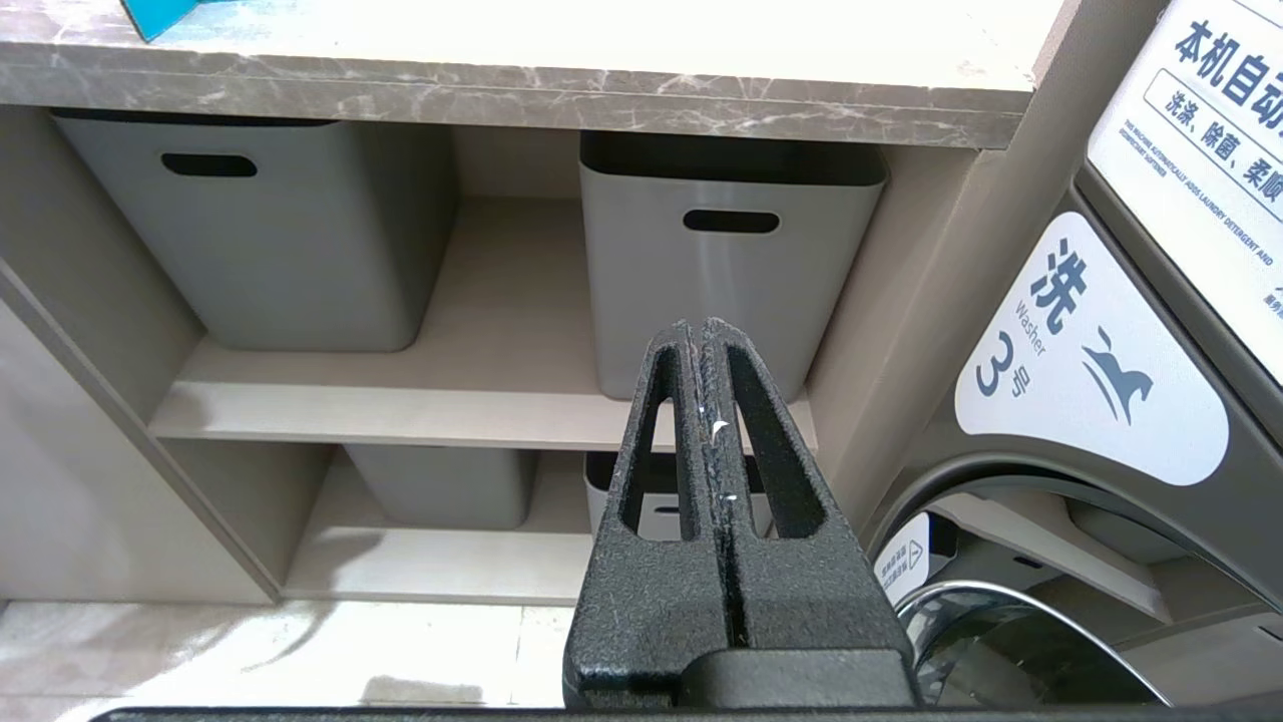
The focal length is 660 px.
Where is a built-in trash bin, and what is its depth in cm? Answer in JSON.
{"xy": [724, 217], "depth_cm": 55.0}
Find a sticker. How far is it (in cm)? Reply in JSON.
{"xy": [1080, 379], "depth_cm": 30.3}
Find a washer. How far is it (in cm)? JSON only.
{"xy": [1085, 494], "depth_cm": 30.0}
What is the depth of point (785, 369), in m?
0.689
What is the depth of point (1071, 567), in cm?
31.1
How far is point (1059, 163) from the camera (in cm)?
38.4
